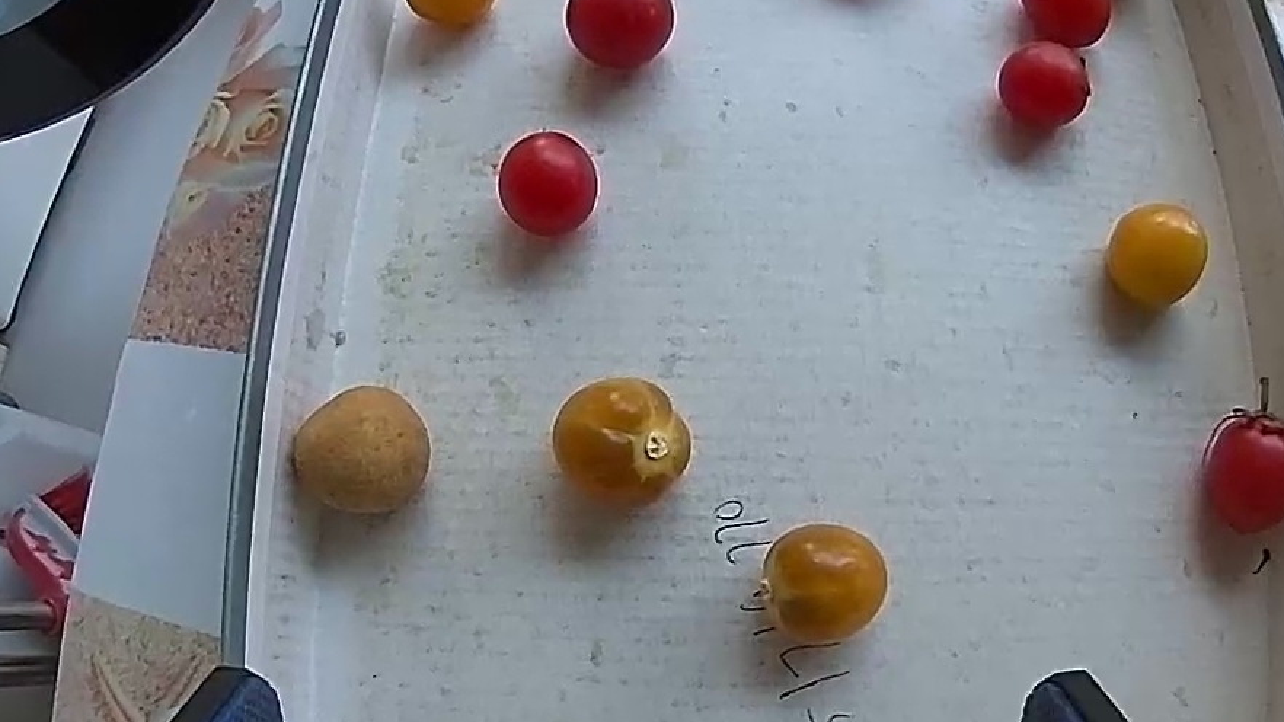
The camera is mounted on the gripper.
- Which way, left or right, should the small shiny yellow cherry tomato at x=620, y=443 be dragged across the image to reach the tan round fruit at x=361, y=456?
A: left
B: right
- A
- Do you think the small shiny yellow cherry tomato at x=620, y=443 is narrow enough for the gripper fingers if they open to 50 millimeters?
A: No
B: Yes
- B
